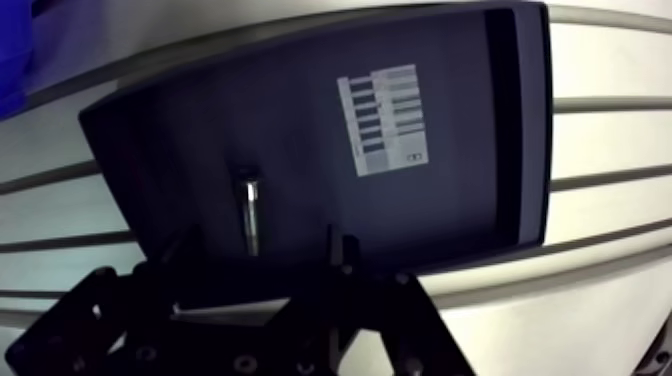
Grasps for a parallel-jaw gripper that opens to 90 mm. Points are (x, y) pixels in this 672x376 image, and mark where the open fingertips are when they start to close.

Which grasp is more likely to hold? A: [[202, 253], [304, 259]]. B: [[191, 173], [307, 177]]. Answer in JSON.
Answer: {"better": "B", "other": "slips"}

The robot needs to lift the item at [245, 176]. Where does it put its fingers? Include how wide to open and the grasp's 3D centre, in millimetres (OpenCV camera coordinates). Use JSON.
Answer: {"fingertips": [[221, 205], [280, 200]], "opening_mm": 31, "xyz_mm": [-42, 2, 193]}

